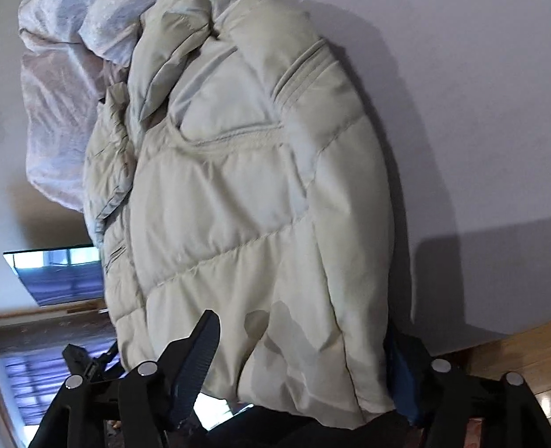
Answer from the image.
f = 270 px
depth difference (the point at (97, 242) farther than the point at (435, 75)) = 29.6 centimeters.
depth to the point at (328, 158) = 9.2 centimeters.
which farther the point at (246, 117) vs the point at (327, 310) = The point at (246, 117).
depth to the point at (186, 221) = 17.4 centimeters.
